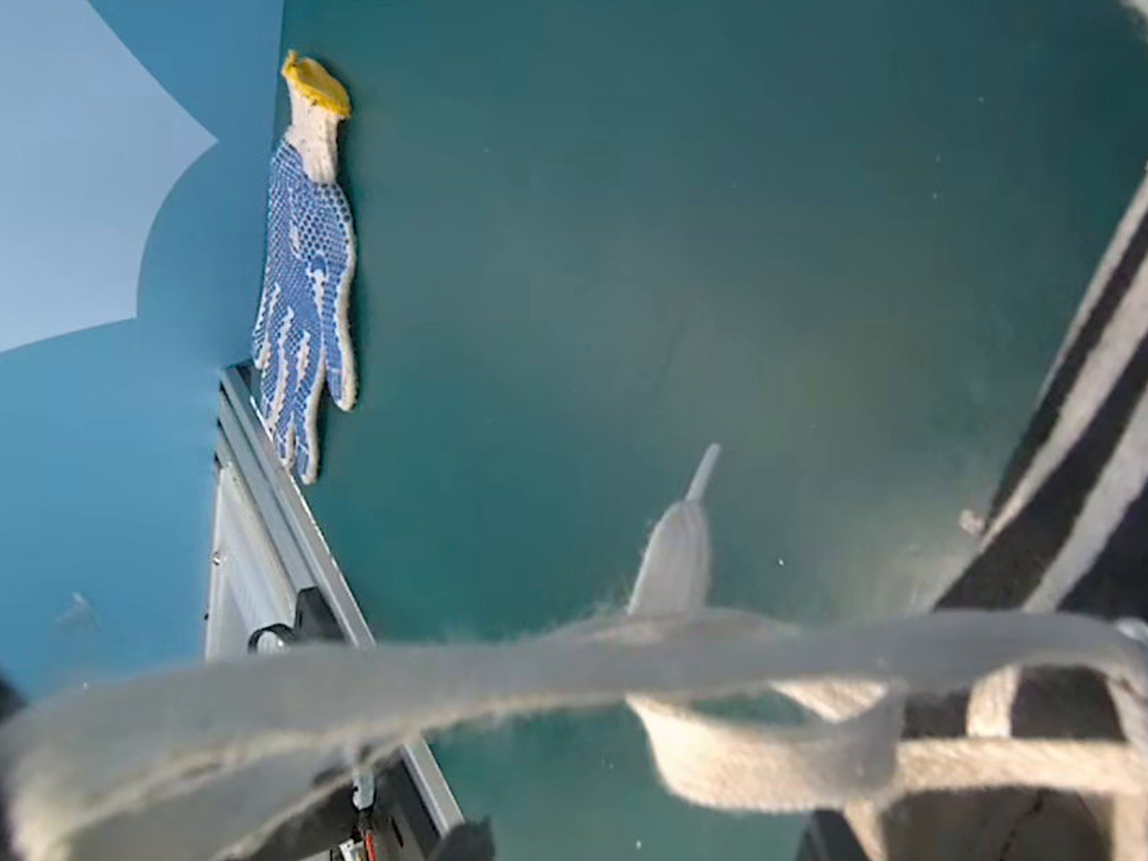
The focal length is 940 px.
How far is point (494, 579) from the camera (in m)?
0.375
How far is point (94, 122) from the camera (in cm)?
58.3
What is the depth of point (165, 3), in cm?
56.7
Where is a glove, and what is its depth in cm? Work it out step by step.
Location: (299, 342)
Opposite edges: (300, 153), (306, 483)
Apparent span = √((306 - 300)² + (483 - 153)²) = 330 px
True span ≈ 17.3 cm
Depth = focal length × true span / apparent span = 940 × 17.3 / 330 = 49.3 cm
